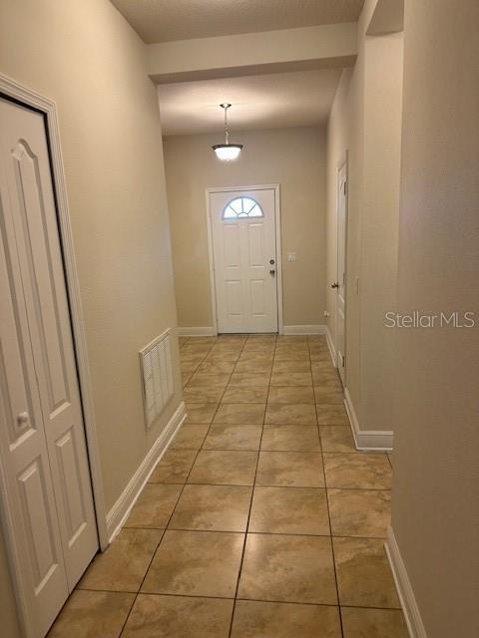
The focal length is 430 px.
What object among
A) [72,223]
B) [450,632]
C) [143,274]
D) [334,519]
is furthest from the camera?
[143,274]

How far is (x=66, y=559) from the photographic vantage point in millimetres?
1817

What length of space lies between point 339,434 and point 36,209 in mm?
2510

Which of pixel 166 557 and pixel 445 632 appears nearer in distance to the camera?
pixel 445 632

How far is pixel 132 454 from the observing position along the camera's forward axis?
8.30 ft

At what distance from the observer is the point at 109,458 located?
2236 millimetres

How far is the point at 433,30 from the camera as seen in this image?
129 cm

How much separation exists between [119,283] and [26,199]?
83cm

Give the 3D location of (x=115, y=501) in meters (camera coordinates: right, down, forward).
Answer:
(-0.66, 0.98, 2.29)

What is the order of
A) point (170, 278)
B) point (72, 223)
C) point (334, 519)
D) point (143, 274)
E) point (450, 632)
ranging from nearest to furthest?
1. point (450, 632)
2. point (72, 223)
3. point (334, 519)
4. point (143, 274)
5. point (170, 278)

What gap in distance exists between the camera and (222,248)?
6.11 m

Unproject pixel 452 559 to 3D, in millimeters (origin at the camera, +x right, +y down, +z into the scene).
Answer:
(588, 665, 1183)

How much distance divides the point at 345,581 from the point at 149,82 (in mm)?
3169

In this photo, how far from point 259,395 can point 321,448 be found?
111 centimetres

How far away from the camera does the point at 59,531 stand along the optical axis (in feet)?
5.79

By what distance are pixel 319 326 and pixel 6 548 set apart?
5145mm

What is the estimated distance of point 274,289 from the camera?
6.14 metres

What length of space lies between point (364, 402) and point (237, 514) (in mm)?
1140

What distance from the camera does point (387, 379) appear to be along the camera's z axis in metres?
2.85

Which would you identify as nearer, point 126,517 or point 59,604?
point 59,604

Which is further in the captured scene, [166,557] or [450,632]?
[166,557]

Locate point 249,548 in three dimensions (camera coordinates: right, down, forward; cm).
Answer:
(5, 111, 208)

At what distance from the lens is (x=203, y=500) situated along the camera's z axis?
2.48 m
